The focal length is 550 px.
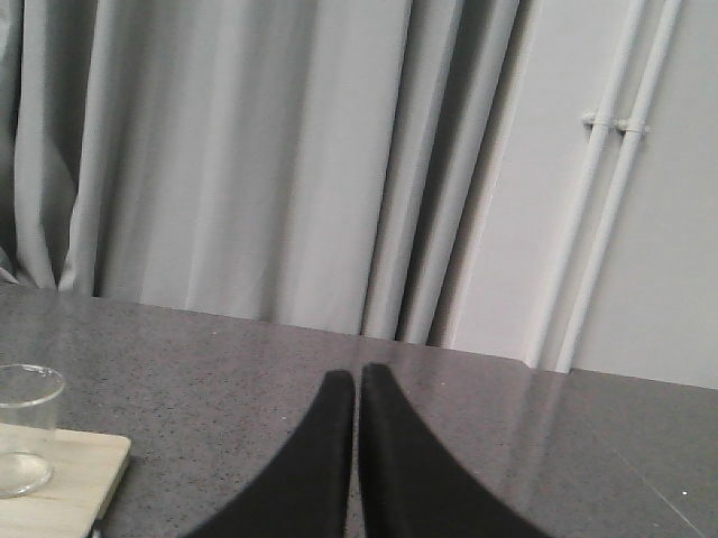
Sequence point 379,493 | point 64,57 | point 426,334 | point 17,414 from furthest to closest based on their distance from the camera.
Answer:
point 426,334 → point 64,57 → point 17,414 → point 379,493

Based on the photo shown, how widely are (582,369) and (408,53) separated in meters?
0.51

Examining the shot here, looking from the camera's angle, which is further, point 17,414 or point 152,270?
point 152,270

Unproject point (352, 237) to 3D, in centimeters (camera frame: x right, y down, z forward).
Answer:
(-1.4, -2.7, 72.0)

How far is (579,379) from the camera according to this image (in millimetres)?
765

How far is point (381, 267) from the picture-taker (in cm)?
73.9

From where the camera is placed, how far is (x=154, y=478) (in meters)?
0.39

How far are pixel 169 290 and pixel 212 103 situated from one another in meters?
0.25

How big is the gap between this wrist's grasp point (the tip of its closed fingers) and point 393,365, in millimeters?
566

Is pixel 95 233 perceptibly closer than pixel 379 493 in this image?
No

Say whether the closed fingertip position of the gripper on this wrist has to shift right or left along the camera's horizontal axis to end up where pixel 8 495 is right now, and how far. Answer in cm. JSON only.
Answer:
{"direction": "left", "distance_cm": 20.4}

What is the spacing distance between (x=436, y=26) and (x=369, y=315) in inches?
14.93

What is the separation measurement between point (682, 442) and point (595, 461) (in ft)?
0.54

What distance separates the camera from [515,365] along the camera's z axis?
2.502 feet

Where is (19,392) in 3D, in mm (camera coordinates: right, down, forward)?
(-211, 83, 341)

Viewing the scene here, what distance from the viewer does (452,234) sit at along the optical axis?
0.74 metres

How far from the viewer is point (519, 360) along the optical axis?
792 millimetres

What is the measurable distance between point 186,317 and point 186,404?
21.4 cm

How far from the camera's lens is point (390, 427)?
0.287 ft

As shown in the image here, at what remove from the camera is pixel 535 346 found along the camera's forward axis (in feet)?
2.55

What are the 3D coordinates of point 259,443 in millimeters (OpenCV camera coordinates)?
(-85, 153, 453)

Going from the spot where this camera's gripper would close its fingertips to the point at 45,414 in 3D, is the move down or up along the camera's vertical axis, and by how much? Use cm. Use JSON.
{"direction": "down", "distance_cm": 5.9}

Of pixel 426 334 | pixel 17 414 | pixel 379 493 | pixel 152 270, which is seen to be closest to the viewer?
pixel 379 493

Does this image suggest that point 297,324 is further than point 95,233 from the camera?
Yes

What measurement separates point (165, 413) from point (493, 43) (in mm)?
565

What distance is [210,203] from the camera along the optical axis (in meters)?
0.69

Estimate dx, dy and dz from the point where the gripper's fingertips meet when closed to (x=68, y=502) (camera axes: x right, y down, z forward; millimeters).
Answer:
(-171, 111, 205)
